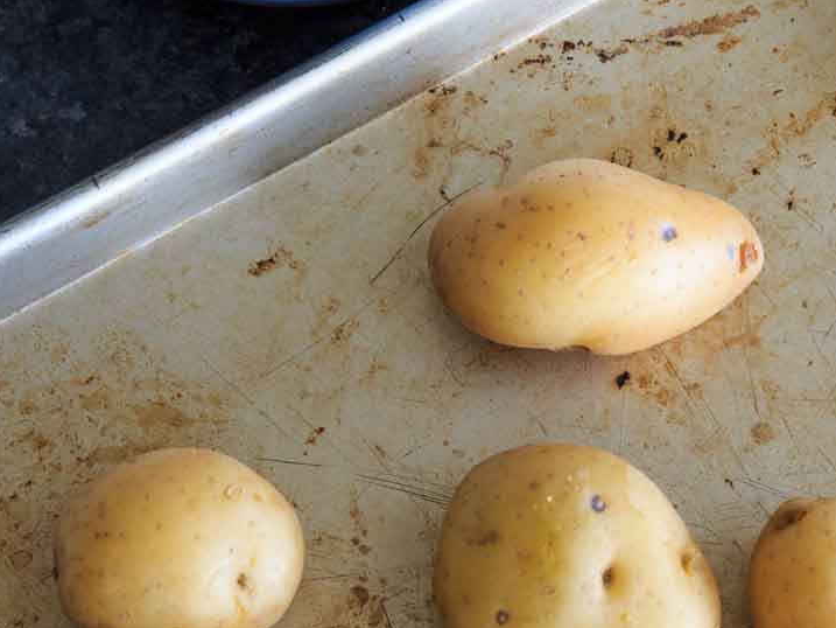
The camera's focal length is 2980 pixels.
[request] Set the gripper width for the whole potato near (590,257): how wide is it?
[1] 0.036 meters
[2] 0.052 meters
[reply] [1] 0.036 meters
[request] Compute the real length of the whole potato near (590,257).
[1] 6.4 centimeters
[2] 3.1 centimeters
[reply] [1] 6.4 centimeters
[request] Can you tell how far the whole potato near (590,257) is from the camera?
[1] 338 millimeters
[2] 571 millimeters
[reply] [2] 571 millimeters
